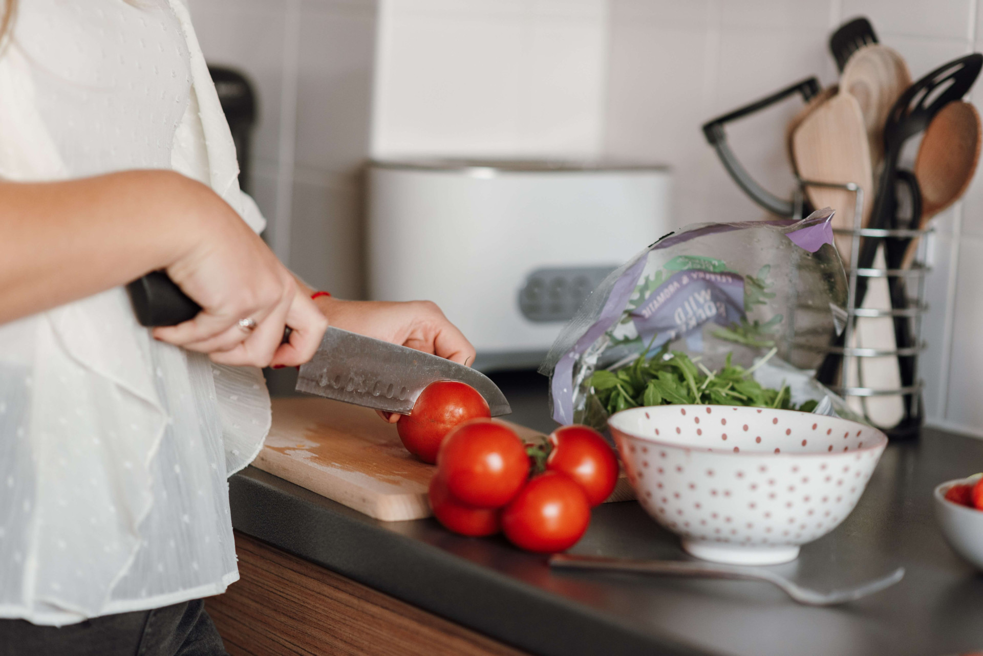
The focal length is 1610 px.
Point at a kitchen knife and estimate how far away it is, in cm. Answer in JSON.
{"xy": [336, 356], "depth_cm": 104.9}
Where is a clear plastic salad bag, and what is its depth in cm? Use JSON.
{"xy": [708, 323], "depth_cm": 121.9}
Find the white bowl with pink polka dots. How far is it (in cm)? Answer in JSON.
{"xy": [745, 474], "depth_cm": 90.3}
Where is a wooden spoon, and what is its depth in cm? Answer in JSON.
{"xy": [851, 162], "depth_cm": 129.0}
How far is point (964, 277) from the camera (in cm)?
131.9
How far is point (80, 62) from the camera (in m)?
0.902
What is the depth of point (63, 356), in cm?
89.5
